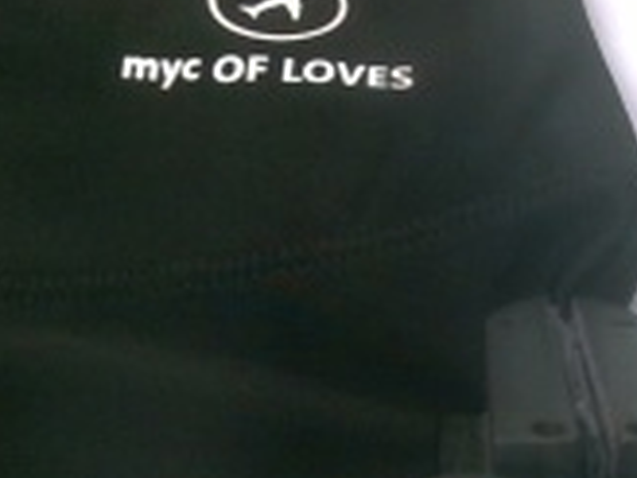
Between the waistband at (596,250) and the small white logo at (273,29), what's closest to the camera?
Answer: waistband
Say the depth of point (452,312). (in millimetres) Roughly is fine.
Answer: 136
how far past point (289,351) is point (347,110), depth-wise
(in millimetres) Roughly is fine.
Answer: 31
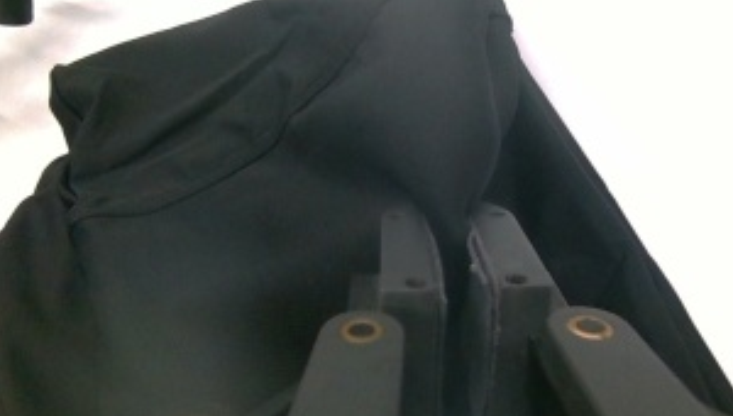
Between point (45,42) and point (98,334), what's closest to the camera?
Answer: point (98,334)
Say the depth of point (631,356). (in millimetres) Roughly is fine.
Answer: 63
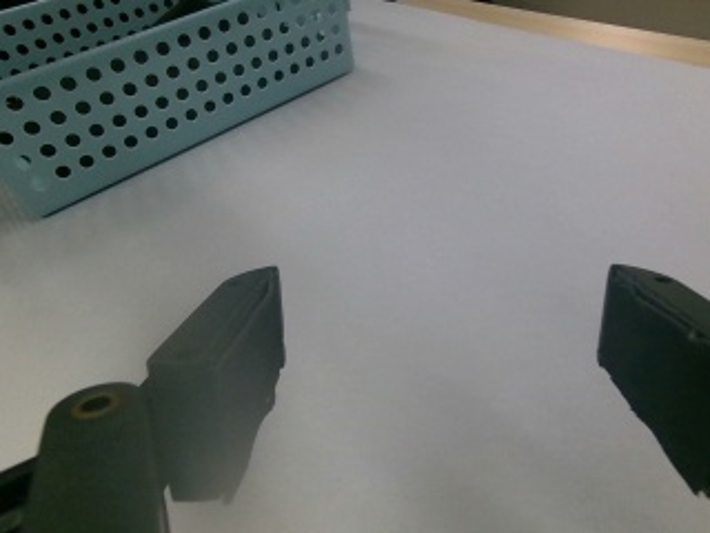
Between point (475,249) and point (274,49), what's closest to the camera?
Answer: point (475,249)
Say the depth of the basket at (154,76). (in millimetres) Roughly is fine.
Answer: 325
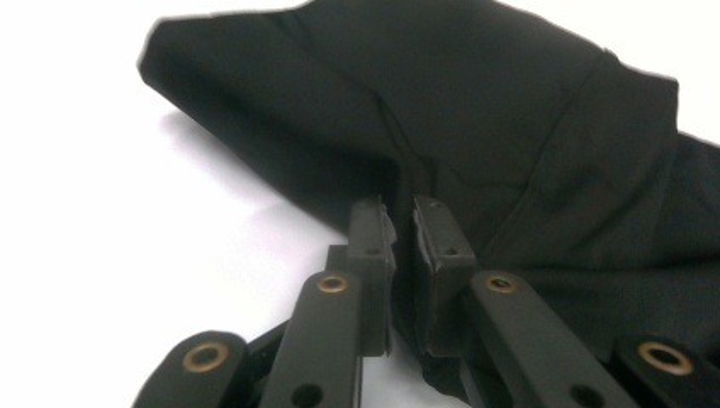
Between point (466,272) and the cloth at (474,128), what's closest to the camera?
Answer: point (466,272)
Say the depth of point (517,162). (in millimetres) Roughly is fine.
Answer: 167
